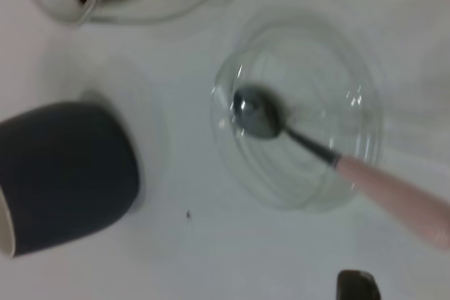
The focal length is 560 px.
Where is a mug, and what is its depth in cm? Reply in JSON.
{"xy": [56, 176], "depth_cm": 34.5}
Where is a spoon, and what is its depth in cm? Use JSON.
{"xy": [430, 217], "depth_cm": 17.5}
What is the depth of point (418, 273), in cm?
24.3
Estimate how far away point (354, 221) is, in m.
0.26
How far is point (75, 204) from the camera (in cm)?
35.4
